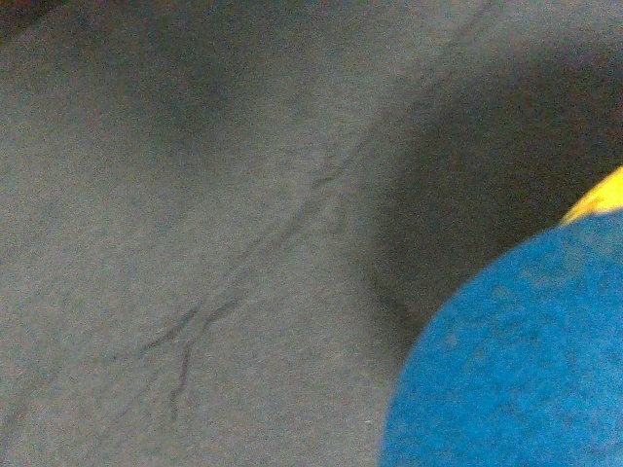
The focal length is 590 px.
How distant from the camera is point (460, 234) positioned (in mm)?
229

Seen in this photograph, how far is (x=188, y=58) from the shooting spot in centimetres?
23.3

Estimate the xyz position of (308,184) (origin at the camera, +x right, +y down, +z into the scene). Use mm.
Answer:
(-2, -20, 232)

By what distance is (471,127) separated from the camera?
229 millimetres

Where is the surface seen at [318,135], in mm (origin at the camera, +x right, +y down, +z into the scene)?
(2, -39, 232)

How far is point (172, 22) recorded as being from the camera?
0.233 meters

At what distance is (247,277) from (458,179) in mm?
90

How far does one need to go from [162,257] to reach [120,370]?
0.047 meters

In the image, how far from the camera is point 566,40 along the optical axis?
22.8 centimetres

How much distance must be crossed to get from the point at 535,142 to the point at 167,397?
17.3 centimetres

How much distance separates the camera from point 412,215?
0.230 m

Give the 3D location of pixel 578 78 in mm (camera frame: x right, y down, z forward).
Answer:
(101, -60, 228)

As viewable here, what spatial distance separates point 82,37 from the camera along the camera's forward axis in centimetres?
23.4

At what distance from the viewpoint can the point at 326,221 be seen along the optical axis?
9.10 inches

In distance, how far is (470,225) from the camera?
0.229 m

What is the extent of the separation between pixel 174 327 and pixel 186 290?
0.015m

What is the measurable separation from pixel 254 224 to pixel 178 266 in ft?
0.112

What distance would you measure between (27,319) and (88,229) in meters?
0.043
